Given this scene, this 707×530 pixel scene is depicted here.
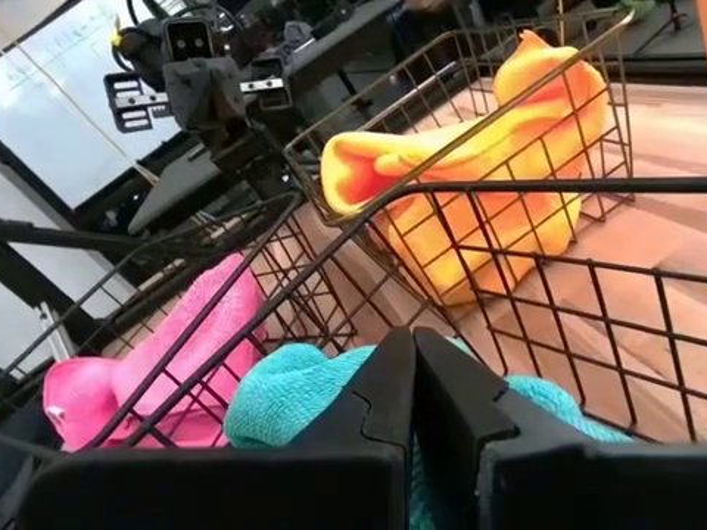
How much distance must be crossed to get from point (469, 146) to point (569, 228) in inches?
3.60

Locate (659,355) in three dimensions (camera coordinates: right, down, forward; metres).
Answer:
(0.158, 0.047, 0.240)

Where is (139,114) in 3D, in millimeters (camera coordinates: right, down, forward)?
(-218, -154, 495)

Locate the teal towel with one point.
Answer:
(296, 390)

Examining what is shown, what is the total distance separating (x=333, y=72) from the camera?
109.2 centimetres

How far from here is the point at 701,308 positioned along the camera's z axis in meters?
0.243

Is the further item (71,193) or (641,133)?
(71,193)

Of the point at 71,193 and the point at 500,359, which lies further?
the point at 71,193

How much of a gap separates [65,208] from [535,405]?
4.012m

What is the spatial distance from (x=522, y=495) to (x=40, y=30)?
4.056m

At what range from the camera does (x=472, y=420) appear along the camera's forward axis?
6.5 centimetres

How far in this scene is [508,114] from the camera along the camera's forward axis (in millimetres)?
316

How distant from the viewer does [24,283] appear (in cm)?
69.8

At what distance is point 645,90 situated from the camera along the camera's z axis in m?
0.435

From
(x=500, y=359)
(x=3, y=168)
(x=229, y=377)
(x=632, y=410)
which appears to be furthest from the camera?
(x=3, y=168)

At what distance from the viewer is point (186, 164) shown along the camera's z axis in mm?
1439

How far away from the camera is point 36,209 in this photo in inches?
131.65

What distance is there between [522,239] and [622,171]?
0.122 metres
